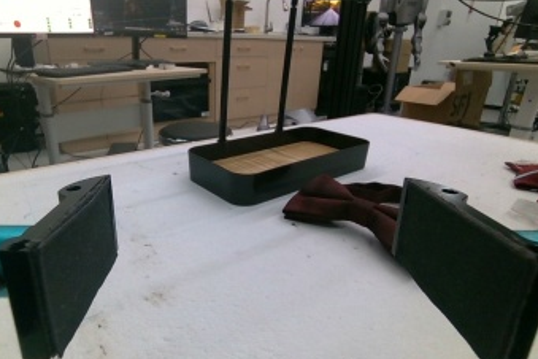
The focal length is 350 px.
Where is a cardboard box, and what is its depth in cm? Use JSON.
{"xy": [443, 102], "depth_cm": 201.5}
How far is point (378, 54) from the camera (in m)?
3.292
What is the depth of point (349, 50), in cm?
198.9
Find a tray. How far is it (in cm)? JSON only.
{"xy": [303, 150], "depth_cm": 43.3}
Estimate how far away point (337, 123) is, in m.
0.625
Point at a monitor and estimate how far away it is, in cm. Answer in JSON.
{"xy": [135, 11], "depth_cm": 178.4}
